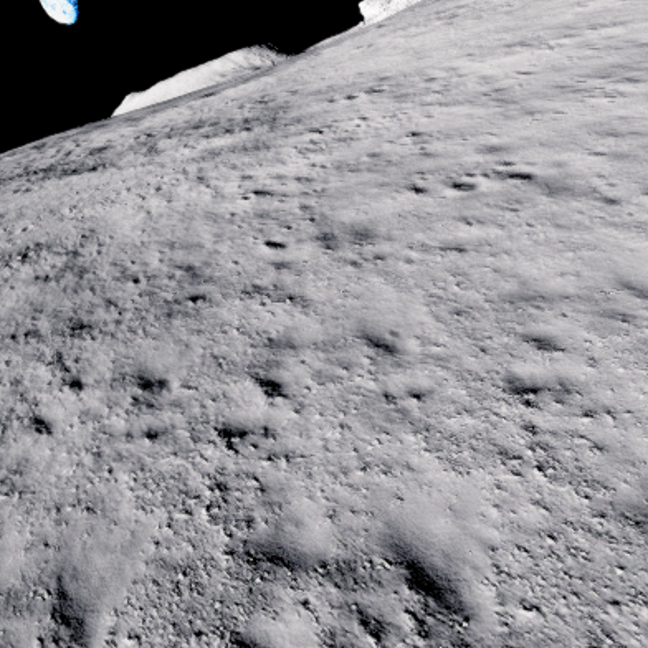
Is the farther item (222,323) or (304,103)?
(304,103)

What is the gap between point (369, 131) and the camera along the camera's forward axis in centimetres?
1812

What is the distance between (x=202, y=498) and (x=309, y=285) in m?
5.27

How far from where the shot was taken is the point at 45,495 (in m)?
7.39

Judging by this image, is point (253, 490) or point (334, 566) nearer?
point (334, 566)

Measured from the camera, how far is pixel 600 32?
61.9ft

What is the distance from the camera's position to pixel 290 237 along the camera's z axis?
13029 millimetres

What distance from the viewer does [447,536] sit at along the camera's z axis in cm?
579

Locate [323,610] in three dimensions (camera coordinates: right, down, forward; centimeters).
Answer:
(-2, 302, 533)

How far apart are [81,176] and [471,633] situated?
27204mm

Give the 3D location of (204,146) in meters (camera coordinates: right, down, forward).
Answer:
(-5.32, -7.68, 23.57)

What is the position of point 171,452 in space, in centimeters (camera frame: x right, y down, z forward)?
(-231, 193, 766)

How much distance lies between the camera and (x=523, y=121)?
15.0m

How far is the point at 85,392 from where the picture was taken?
9415 millimetres

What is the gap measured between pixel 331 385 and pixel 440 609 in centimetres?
375

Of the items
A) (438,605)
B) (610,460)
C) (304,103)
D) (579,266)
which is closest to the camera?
(438,605)

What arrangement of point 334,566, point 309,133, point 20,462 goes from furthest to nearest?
1. point 309,133
2. point 20,462
3. point 334,566

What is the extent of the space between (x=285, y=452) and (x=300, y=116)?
18595 millimetres

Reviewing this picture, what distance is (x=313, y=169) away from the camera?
16622 millimetres

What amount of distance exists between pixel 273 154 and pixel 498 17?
44.8 feet

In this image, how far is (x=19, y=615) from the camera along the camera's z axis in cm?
581

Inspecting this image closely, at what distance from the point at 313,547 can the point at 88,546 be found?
9.89 ft

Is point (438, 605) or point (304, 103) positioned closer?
point (438, 605)
